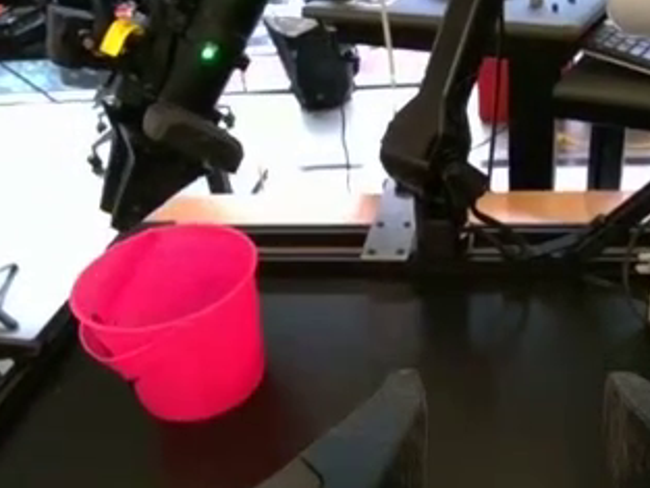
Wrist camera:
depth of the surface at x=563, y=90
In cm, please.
92 centimeters
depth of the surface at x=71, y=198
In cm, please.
287 centimeters
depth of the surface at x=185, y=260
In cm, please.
62 centimeters
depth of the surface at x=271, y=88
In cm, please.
341 centimeters
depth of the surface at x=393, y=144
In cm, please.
63 centimeters
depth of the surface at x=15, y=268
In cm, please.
248 centimeters
